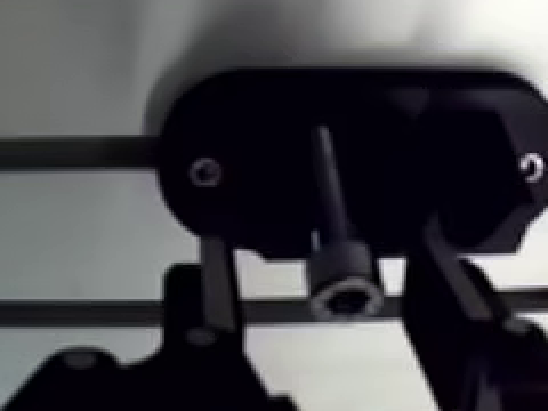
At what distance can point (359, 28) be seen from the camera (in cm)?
20.4

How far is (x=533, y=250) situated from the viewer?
9.59 inches

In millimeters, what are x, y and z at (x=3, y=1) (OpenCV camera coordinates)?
(-61, -47, 189)

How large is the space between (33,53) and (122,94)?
0.023 metres

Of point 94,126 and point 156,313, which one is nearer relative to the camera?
point 94,126

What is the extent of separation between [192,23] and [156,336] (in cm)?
9.3

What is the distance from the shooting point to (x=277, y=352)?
252 millimetres

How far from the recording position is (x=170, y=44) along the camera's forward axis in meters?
0.200

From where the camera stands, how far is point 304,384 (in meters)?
0.259

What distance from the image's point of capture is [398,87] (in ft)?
0.677

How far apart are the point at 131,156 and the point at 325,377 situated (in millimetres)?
91

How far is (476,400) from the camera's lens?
13.5 cm

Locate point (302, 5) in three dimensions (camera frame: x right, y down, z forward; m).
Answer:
(0.007, -0.046, 0.199)

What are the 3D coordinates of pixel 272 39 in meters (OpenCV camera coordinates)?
(0.000, -0.039, 0.203)

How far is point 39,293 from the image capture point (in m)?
0.231

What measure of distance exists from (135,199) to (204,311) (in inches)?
3.04

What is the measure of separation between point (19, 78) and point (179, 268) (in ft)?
0.218

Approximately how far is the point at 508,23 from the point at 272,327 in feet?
0.346

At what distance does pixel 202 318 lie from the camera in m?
0.146

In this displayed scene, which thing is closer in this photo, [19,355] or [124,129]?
[124,129]
